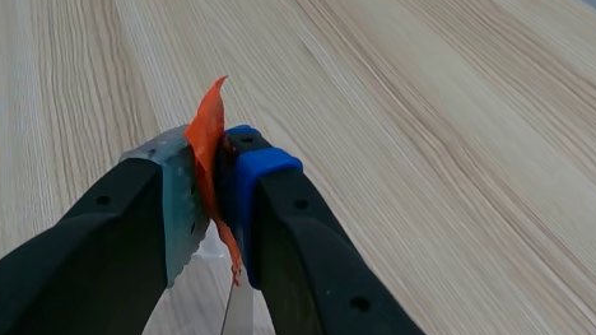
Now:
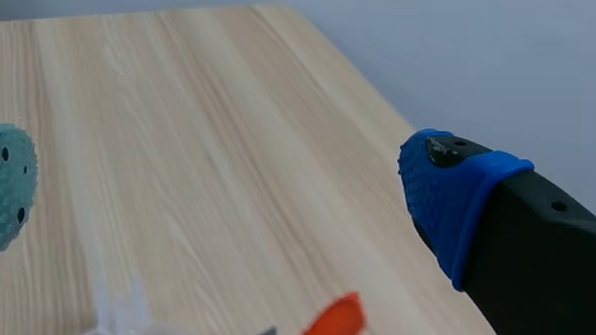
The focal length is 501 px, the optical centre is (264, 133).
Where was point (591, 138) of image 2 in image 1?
out of view
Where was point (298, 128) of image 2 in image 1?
[407, 1]
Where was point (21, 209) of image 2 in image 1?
on the gripper
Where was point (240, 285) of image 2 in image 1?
[364, 186]
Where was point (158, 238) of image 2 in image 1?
hidden
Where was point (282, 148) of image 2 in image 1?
[391, 26]
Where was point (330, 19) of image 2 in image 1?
out of view
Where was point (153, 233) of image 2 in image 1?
hidden
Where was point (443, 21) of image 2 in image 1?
out of view
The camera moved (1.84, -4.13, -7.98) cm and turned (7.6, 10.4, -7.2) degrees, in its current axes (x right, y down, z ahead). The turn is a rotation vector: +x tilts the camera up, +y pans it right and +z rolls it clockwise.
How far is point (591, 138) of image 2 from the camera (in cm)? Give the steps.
In image 1: out of view, so can't triangulate
Depth by eye ≈ 85.9 cm
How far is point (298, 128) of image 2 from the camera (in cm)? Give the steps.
In image 1: (407, 1)
Lens distortion: small
With the camera's turn undone = (407, 1) rotated by (-7.6, -10.4, 7.2) degrees = (321, 86)
Shift in y = 86 - 128 = -42 px
Pixels from centre = 86 - 133 = -47 px
Depth = (focal length * move down - pixels from centre * move ahead) / shift = (501 * (-4.13) - (-47) * (-7.98)) / (-42) = (-2069.13 - 375.06) / (-42) = -2444.19 / (-42) = 58.2 cm
